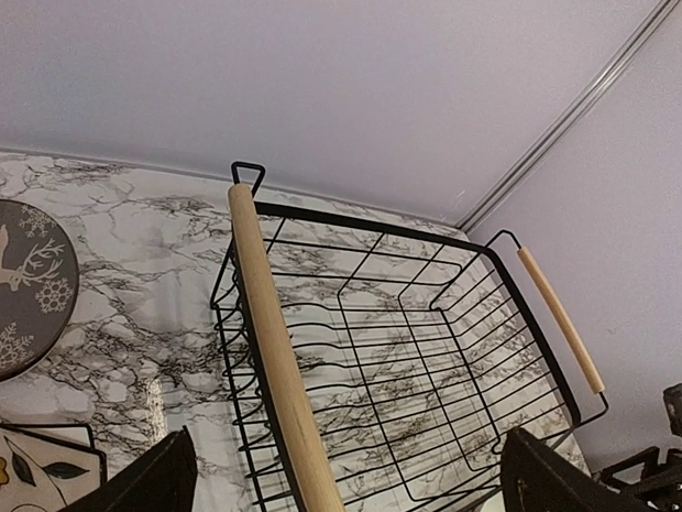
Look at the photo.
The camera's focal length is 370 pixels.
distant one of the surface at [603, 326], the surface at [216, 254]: The surface at [603, 326]
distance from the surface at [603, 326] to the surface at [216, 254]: 78.2 cm
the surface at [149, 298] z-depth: 37.8 cm
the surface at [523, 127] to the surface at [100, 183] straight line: 82.7 cm
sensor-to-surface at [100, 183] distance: 43.5 cm
